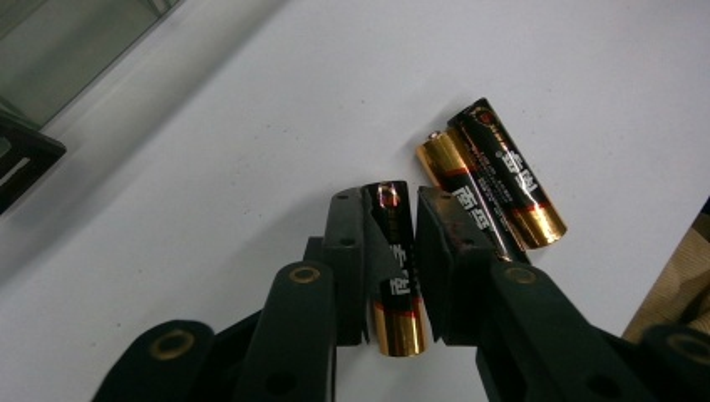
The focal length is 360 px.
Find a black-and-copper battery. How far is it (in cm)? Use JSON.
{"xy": [528, 208], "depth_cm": 10.9}
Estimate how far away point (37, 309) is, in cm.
9.6
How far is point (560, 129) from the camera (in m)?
0.128
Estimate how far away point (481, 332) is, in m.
0.071
